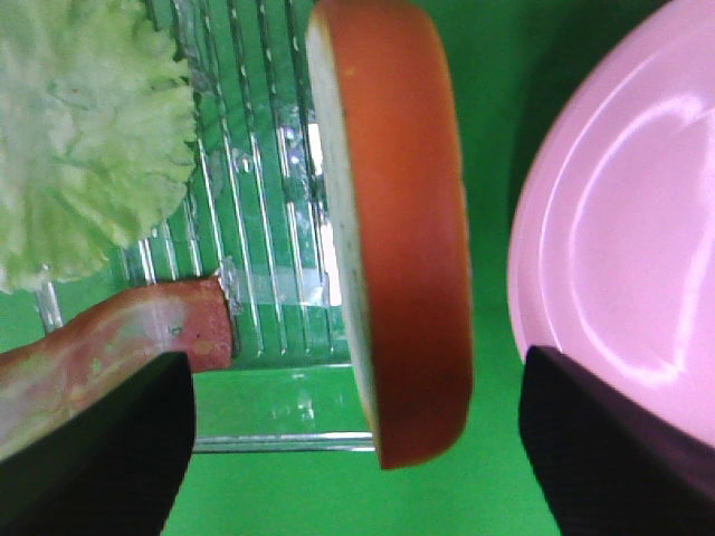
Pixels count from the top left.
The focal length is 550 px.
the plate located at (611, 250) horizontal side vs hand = right
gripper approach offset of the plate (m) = 0.10
